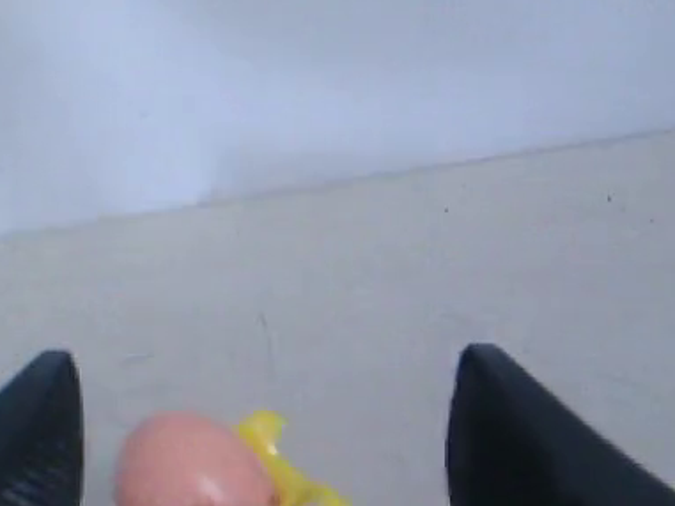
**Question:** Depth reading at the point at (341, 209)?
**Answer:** In this image, the depth of the point at (341, 209) is roughly 442 millimeters.

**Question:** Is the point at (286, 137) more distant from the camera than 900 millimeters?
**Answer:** No.

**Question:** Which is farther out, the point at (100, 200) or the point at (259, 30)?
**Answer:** When the point at (100, 200) and the point at (259, 30) are compared by camera distance, the farther is the point at (100, 200).

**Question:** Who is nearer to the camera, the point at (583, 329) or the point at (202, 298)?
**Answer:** The point at (583, 329) and the point at (202, 298) differ in depth, and the closer of them is the point at (583, 329).

